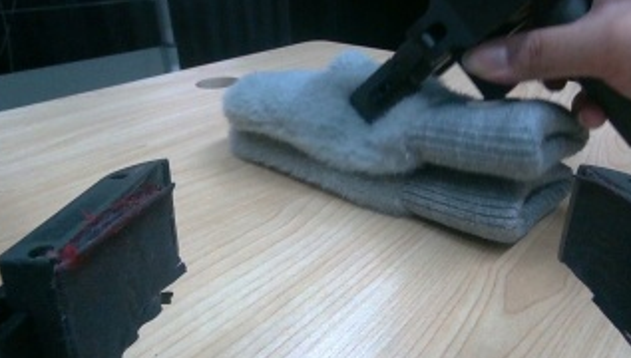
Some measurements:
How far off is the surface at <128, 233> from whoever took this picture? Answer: 7.7 cm
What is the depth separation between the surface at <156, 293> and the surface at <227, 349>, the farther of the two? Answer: 7.9 cm
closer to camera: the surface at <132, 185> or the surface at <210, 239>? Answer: the surface at <132, 185>
